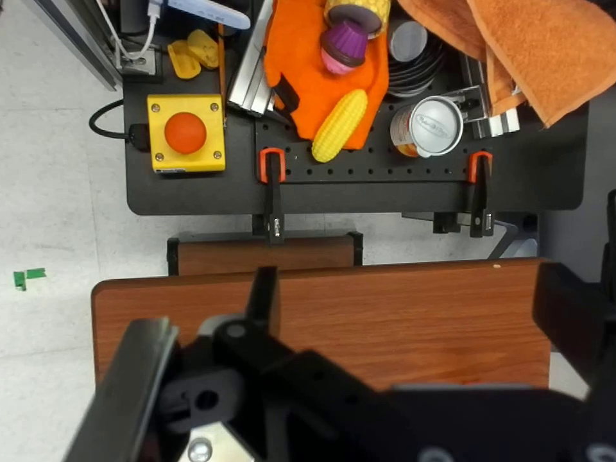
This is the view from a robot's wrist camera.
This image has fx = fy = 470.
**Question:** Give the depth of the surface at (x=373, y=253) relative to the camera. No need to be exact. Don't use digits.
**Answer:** one hundred forty centimetres

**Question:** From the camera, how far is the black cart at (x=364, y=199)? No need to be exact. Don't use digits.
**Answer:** fifty-nine centimetres

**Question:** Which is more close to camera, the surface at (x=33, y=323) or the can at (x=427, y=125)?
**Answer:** the can at (x=427, y=125)

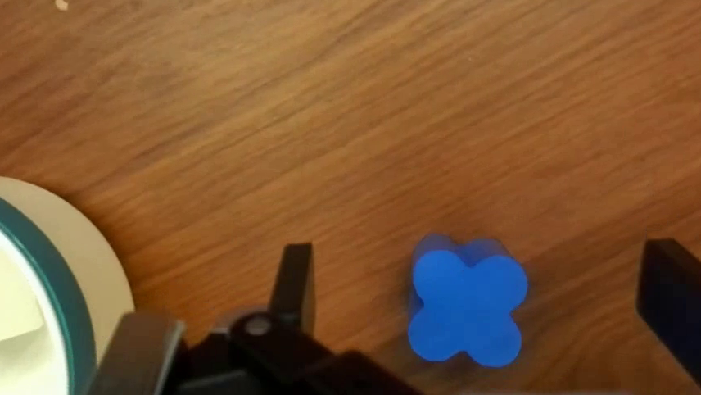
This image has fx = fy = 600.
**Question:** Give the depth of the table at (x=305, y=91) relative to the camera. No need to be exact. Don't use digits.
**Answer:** twenty-four centimetres

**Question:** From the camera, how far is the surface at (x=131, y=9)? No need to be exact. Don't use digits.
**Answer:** twenty-four centimetres

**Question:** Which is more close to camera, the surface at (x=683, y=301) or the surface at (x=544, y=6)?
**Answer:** the surface at (x=683, y=301)

